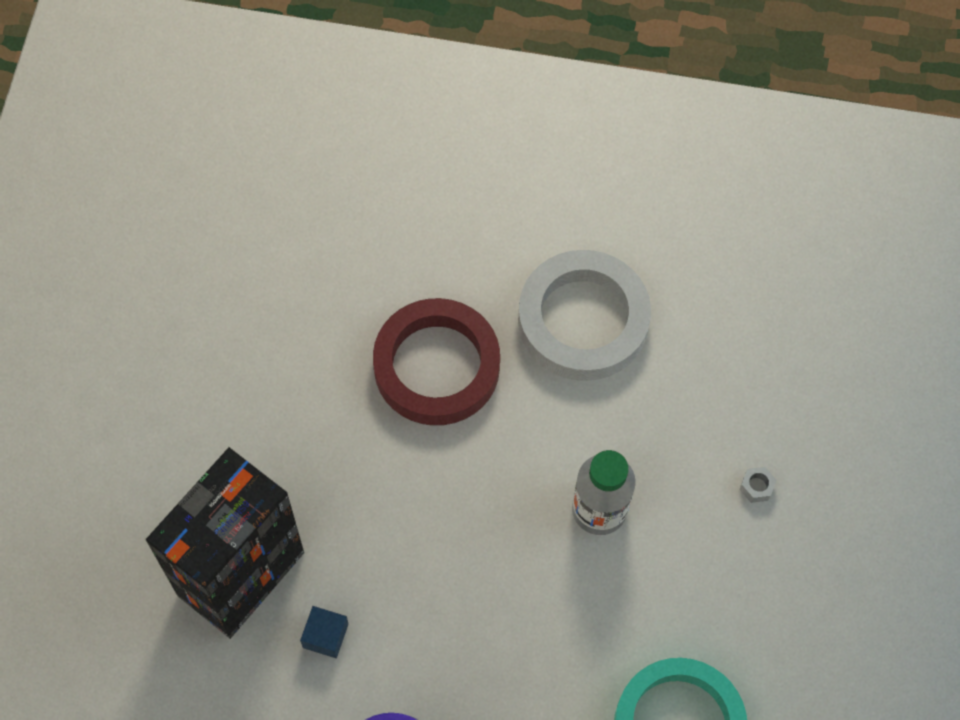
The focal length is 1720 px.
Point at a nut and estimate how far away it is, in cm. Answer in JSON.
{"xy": [761, 475], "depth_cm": 144.1}
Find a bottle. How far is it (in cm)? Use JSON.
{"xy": [603, 493], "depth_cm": 135.3}
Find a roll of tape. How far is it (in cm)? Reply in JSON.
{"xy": [429, 318], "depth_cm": 148.2}
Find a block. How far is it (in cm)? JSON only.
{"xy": [324, 632], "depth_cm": 136.6}
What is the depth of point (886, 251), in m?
1.53
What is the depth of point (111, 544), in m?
1.42
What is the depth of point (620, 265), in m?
1.50
